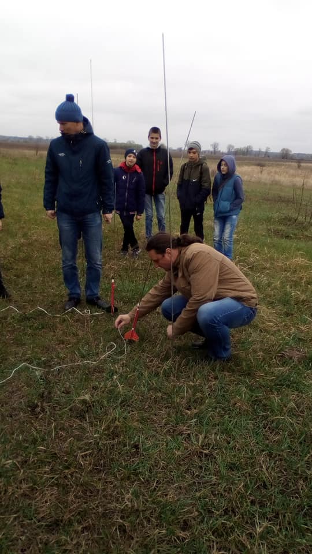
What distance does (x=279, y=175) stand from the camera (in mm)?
27484

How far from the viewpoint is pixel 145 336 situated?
351cm

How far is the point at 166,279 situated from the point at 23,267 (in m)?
3.07

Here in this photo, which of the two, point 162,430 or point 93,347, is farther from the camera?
point 93,347

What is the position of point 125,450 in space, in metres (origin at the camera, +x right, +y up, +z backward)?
(-0.20, -1.10, -2.27)

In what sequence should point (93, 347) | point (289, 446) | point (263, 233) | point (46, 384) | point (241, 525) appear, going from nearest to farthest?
point (241, 525) < point (289, 446) < point (46, 384) < point (93, 347) < point (263, 233)

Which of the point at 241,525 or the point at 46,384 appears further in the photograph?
the point at 46,384

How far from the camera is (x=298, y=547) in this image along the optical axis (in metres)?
1.82

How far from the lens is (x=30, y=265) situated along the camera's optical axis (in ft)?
17.8

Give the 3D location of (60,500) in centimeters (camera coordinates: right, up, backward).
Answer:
(-52, -123, -196)

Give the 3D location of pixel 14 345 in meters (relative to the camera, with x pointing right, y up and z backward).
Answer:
(-1.32, -0.64, -3.36)

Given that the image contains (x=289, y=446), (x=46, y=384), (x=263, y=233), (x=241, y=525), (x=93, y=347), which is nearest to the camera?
(x=241, y=525)

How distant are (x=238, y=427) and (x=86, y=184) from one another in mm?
2647

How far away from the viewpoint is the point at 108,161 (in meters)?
3.69

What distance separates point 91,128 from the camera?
11.9ft

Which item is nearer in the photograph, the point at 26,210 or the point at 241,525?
the point at 241,525

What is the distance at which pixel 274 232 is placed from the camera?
883 centimetres

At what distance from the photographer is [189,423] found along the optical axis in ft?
8.20

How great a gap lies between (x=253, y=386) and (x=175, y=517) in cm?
128

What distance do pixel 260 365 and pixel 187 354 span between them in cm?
66

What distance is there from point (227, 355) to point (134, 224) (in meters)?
6.04

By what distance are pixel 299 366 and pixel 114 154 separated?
36531mm

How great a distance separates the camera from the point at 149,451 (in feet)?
7.45
